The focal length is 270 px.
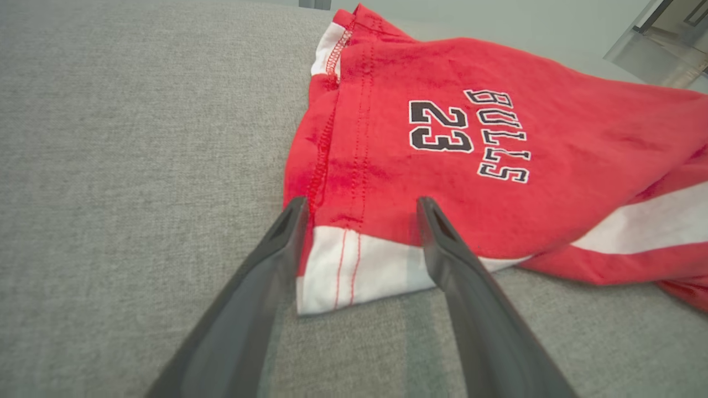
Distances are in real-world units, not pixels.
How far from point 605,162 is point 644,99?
0.104 metres

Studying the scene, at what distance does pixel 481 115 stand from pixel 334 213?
10.0 cm

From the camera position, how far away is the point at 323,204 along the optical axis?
0.368 ft

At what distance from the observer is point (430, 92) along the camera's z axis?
0.155 meters

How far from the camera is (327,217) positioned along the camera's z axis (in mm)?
108

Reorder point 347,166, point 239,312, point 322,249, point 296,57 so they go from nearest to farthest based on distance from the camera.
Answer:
point 239,312
point 322,249
point 347,166
point 296,57

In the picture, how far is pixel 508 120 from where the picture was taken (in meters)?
0.148

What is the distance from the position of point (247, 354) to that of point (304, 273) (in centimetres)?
3.6

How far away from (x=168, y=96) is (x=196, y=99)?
0.047ft

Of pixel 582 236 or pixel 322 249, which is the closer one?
pixel 322 249

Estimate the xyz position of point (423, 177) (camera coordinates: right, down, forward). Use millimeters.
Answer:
(31, -5, 125)

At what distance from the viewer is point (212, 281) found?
9.3 cm

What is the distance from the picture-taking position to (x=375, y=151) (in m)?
0.127

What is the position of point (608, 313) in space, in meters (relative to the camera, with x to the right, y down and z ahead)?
(0.118, 0.059, 0.121)

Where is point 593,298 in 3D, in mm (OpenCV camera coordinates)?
(112, 53, 123)

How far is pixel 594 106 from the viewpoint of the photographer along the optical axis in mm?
178

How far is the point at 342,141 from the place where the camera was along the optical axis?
0.129 meters

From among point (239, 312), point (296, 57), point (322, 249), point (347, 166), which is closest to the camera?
point (239, 312)

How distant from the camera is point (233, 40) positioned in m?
0.193

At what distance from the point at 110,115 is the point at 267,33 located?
0.131 m

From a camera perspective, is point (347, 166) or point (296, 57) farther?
point (296, 57)

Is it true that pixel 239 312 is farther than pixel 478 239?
No

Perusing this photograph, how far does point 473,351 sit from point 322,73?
0.164 m
